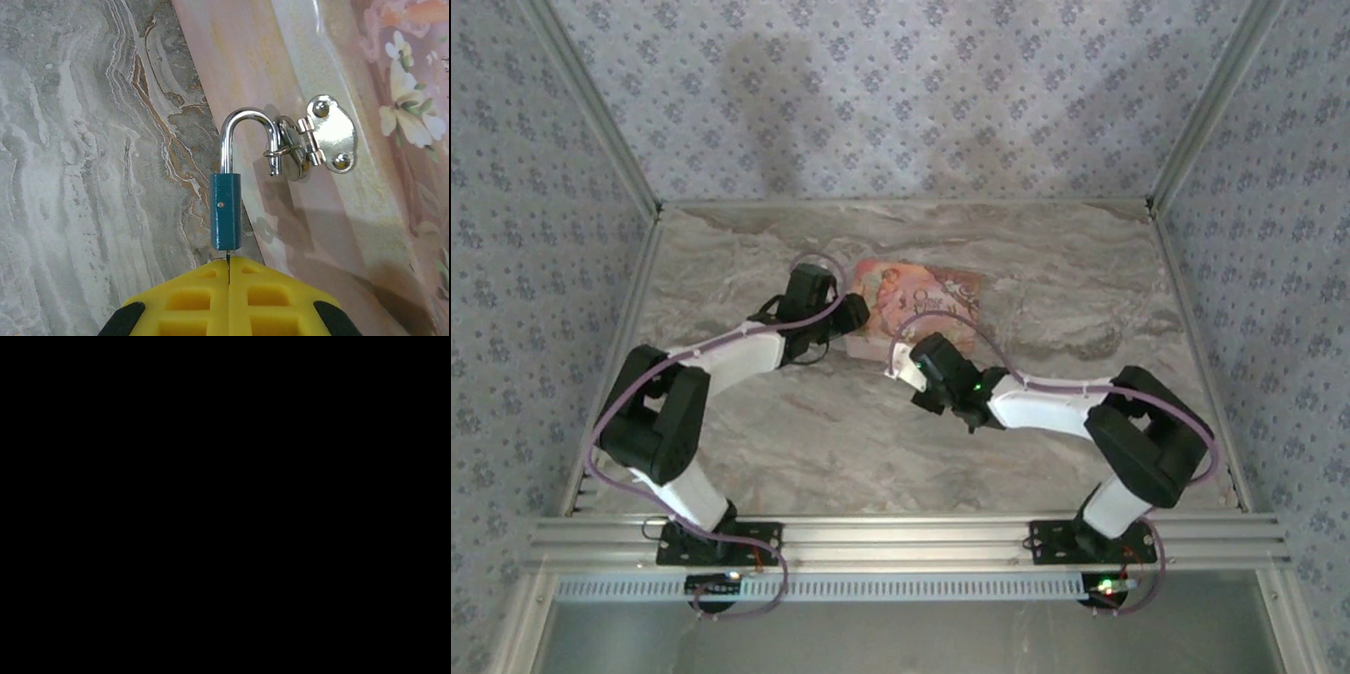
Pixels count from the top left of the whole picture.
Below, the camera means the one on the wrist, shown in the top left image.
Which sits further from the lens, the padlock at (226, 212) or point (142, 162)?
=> point (142, 162)
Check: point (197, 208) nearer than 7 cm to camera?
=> No
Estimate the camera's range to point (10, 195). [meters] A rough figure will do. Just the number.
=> 0.11
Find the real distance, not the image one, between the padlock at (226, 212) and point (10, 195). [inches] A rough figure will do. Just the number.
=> 3
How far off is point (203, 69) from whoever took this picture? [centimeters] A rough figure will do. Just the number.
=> 14
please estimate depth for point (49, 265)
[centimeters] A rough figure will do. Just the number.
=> 11
